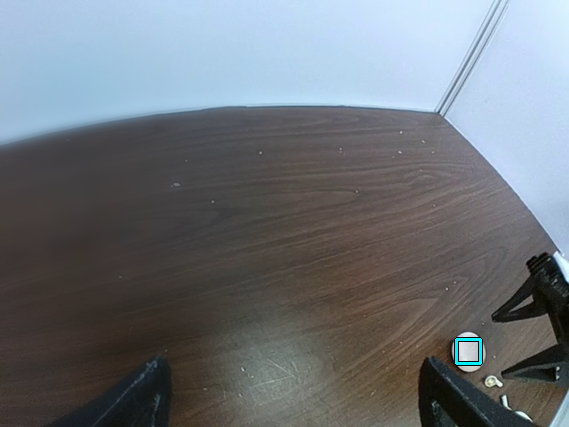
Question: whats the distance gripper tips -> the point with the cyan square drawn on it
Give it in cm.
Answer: 29.8

